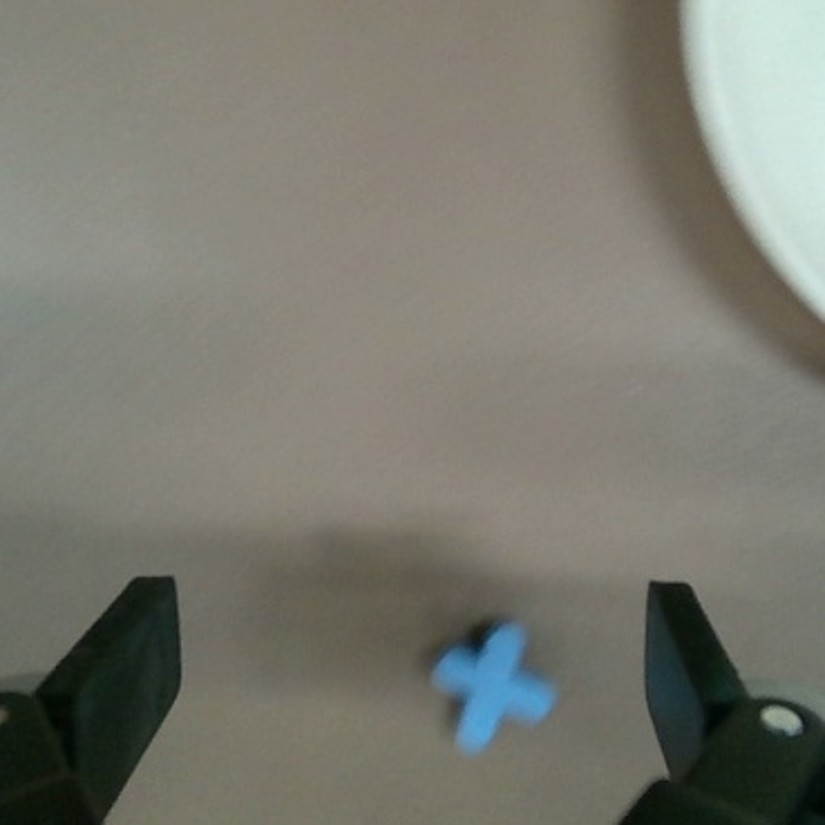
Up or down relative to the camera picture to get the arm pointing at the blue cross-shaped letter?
down
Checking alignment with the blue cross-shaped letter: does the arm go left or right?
right
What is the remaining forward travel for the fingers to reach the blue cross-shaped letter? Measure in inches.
1.7
